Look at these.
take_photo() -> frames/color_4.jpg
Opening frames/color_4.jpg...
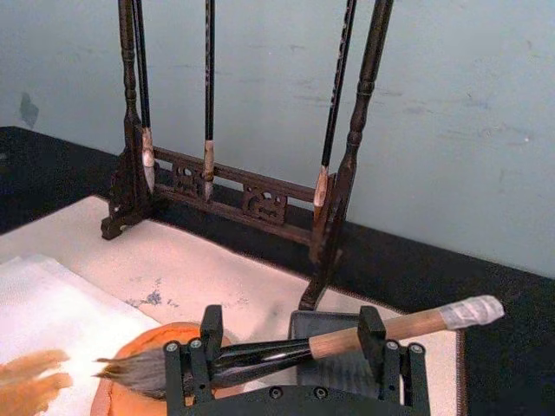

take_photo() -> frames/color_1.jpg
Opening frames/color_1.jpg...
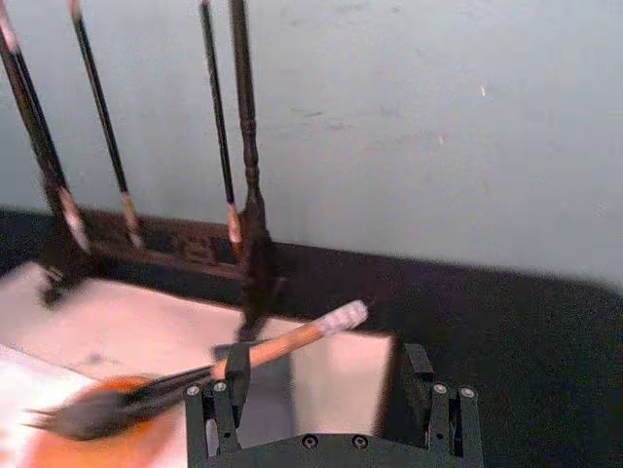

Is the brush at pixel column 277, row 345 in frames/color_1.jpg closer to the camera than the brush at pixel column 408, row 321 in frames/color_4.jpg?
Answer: Nope.
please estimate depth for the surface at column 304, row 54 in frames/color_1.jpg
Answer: 42.6cm.
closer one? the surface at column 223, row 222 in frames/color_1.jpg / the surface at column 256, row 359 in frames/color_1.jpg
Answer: The surface at column 256, row 359 in frames/color_1.jpg.
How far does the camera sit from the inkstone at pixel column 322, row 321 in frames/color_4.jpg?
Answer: 24.7cm.
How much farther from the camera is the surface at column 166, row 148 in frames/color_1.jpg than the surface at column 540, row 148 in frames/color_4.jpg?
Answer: 18.4cm.
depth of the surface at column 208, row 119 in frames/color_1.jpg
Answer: 50.4cm.
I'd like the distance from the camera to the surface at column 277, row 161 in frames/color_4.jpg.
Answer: 51.1cm.
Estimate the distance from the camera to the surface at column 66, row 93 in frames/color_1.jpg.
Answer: 55.7cm.
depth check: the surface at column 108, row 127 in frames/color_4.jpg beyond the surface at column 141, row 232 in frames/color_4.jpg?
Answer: Yep.
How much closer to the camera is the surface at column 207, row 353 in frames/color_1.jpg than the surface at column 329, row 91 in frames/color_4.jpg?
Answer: 6.9cm.
